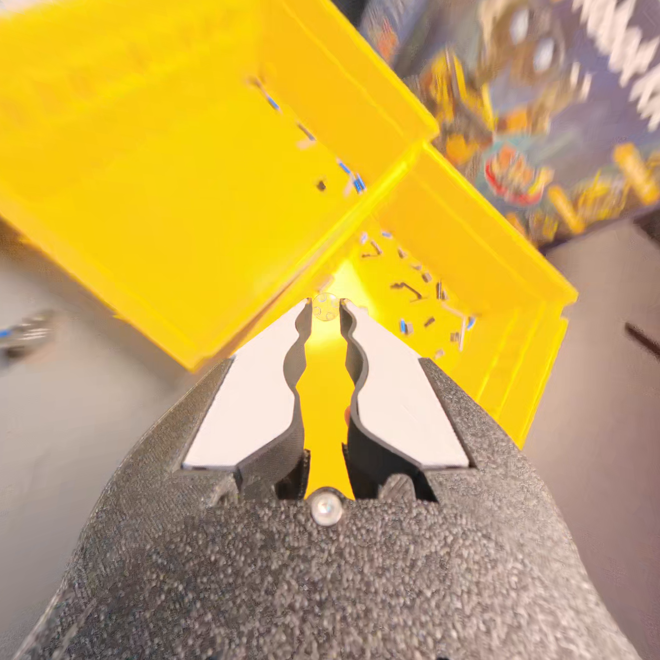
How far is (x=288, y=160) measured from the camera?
30.8 centimetres

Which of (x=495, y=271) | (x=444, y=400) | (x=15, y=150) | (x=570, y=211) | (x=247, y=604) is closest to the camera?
(x=247, y=604)

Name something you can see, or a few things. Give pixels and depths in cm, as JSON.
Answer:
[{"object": "yellow bins", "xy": [214, 171], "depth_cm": 27.8}]

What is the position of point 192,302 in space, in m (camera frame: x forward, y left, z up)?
(0.252, 0.125, 0.025)

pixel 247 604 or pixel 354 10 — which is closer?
pixel 247 604

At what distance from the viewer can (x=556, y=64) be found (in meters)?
0.202

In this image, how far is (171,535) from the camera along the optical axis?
0.048 m

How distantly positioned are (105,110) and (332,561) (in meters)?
0.324

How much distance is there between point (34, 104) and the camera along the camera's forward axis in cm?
18.1

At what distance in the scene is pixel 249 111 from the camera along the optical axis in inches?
11.94

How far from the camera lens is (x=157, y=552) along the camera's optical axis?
46 millimetres

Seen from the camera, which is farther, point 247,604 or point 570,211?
point 570,211

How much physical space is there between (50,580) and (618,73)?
51.9 centimetres

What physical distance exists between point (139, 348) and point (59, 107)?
17.8 cm

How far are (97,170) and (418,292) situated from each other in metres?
0.332

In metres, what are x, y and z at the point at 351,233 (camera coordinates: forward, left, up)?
(0.201, -0.015, 0.070)

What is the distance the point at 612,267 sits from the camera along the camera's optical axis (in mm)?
371

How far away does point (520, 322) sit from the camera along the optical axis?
0.969 ft
